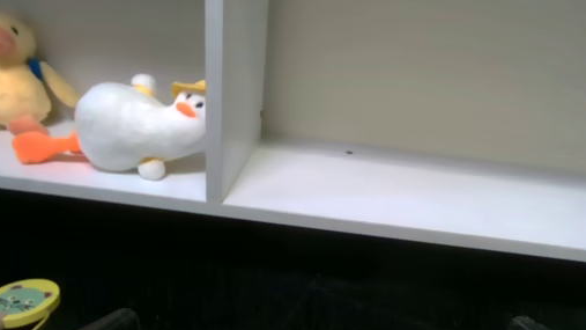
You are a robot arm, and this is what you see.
If columns are counted from the image's right edge, is the white plush duck at (135, 133)'s column number minus the rattle's positive or negative?
negative
When the rattle is dragged toward the photo's centre, which side of it leads, right or left?
right
If the yellow plush duck at (7, 75) and the white plush duck at (135, 133) got mixed up and traded places, where would the white plush duck at (135, 133) sit relative to the yellow plush duck at (7, 75) afterward, left or right?
left
Sweeping upward from the bottom border of the picture, would the rattle be reached before the white plush duck at (135, 133)?
yes
Scanning this photo from bottom to top, which of the rattle or the yellow plush duck at (7, 75) do you reach last?
the yellow plush duck
With pixel rows counted downward from the top edge, which has the larger row number, the yellow plush duck at (7, 75) or the white plush duck at (135, 133)?
the white plush duck
